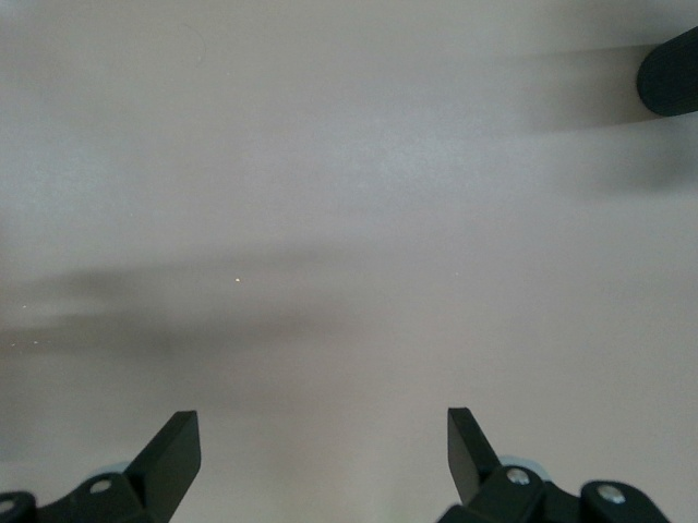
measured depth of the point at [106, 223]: 58.8cm
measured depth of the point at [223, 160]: 57.5cm
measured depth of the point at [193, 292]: 60.4cm
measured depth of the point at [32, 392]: 62.7cm
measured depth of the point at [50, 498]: 65.3cm
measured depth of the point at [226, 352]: 61.8cm
